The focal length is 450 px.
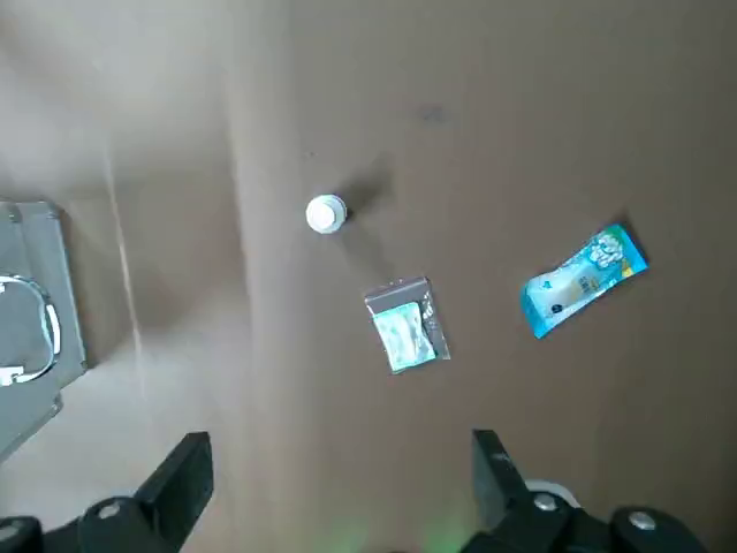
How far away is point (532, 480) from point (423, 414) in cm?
20.3

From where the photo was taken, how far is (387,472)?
678 mm

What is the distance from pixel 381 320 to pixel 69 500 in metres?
0.573

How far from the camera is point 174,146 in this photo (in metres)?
0.585

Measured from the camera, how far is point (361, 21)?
1.809ft

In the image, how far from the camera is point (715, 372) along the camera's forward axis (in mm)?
638

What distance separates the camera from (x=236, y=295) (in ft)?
2.051

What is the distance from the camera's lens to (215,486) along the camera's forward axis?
688 mm

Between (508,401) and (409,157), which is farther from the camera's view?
(508,401)

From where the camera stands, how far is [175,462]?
118 mm

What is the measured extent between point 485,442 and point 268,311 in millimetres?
532

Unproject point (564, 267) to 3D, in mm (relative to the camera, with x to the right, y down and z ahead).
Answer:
(265, -14, 605)

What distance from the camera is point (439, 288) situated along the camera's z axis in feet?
2.029

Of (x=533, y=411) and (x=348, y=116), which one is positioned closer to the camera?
(x=348, y=116)

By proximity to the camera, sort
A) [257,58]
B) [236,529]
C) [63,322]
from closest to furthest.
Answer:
[257,58]
[63,322]
[236,529]

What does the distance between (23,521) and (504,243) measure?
1.902 ft

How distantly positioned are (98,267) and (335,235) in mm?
337

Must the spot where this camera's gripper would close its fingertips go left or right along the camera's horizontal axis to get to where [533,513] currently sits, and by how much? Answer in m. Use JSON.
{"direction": "right", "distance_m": 0.043}

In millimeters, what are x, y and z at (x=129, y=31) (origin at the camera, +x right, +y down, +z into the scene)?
(-303, -311, 557)

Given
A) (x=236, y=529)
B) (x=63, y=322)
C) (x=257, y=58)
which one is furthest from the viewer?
(x=236, y=529)

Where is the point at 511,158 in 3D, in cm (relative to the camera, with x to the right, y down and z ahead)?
(18.6, -15.7, 58.2)

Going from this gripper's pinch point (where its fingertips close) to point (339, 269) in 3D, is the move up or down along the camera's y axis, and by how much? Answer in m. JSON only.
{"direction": "up", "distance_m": 0.068}

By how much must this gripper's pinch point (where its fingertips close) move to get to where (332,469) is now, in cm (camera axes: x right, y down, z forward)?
(-4.9, 23.7, 52.3)

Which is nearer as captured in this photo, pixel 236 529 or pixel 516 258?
pixel 516 258

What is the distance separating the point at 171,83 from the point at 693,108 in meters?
0.671

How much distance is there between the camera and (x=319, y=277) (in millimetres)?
618

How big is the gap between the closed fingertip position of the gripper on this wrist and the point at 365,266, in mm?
464
